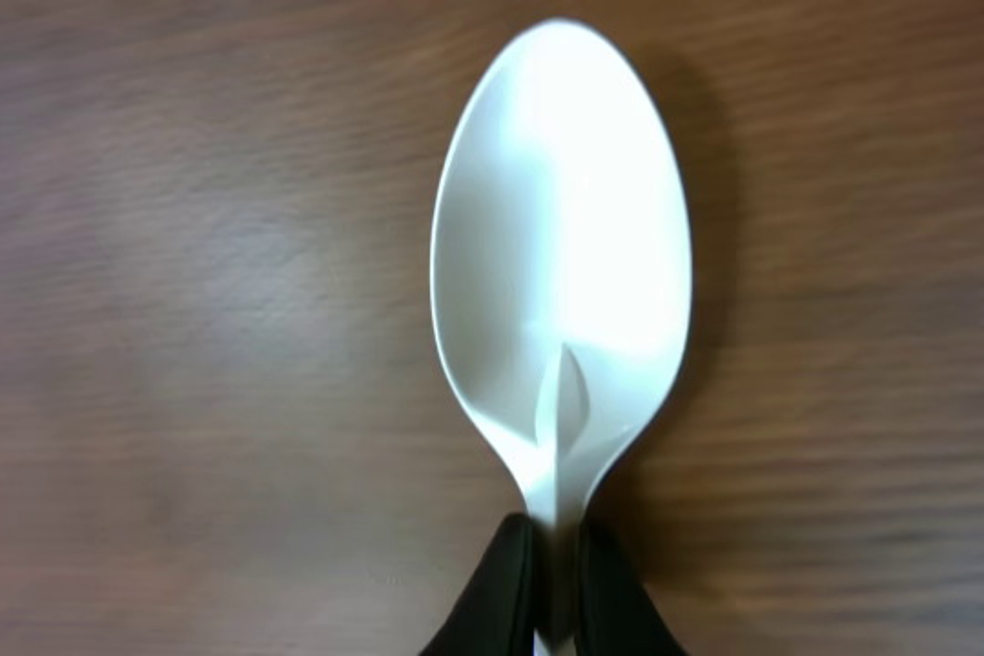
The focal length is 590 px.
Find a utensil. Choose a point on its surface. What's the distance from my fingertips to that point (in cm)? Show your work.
Where the fingertips would meet: at (554, 543), depth ≈ 9.5 cm
Utensil: at (558, 226), depth ≈ 8.8 cm
Ahead = object depth - fingertip depth = 8.8 - 9.5 = -0.7 cm
Right of the fingertips ≈ 0.1 cm
Down from the fingertips ≈ -5.0 cm
Straight-line distance = √(ahead² + right² + down²) = √((-0.7)² + 0.1² + (-5.0)²) = 5.0 cm
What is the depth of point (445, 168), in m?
0.09
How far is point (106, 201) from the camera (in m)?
0.11
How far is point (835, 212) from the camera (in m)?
0.08
